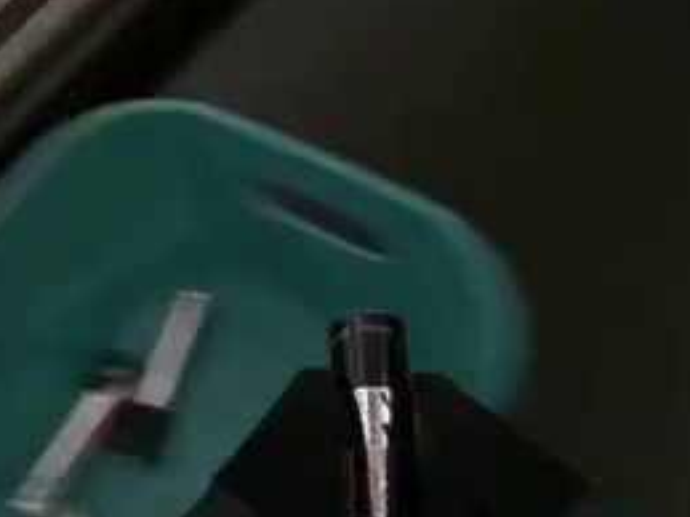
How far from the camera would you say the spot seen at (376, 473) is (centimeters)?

8.7 centimetres

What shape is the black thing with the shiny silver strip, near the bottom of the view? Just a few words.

A cylinder, like a short tube

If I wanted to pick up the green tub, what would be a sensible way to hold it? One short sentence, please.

Grip it by the slot in its side and keep it level so the things inside don't slide.

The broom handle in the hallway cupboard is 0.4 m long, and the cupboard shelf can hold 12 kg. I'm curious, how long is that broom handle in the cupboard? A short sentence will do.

The broom handle is 0.4 m long.

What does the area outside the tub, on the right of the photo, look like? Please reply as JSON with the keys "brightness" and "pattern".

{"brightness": "very dark", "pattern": "plain"}

